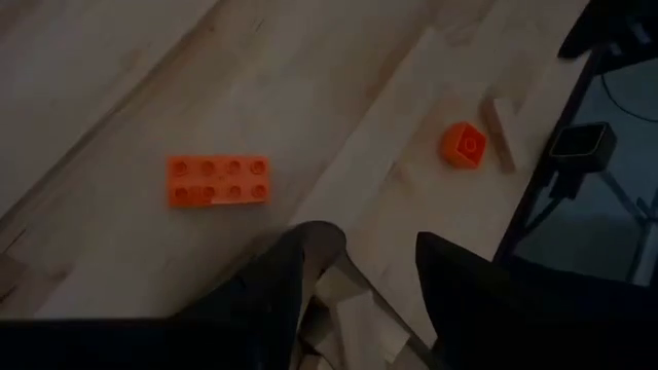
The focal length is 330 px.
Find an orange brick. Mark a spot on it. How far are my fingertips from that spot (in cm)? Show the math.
Where the fingertips would meet: at (362, 246), depth ≈ 11.0 cm
Orange brick: at (211, 180), depth ≈ 21.4 cm
Forward = object depth - fingertip depth = 21.4 - 11.0 = 10.4 cm
Right of the fingertips ≈ -8.7 cm
Down from the fingertips ≈ -2.4 cm
Straight-line distance = √(forward² + right² + down²) = √(10.4² + (-8.7)² + (-2.4)²) = 13.8 cm
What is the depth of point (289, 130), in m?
0.257
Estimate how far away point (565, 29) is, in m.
0.397
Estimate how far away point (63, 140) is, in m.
0.201
